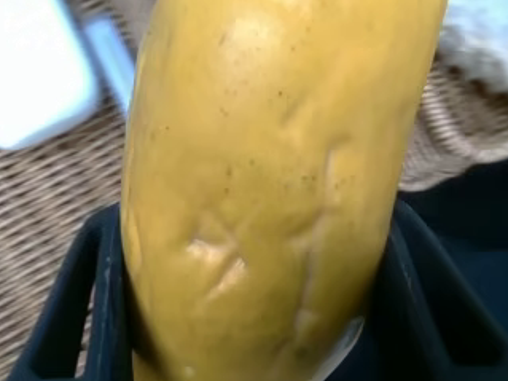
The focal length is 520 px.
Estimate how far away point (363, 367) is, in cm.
27.9
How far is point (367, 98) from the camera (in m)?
0.076
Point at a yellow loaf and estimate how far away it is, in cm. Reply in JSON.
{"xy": [290, 43], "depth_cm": 7.2}
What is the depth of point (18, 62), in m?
0.232
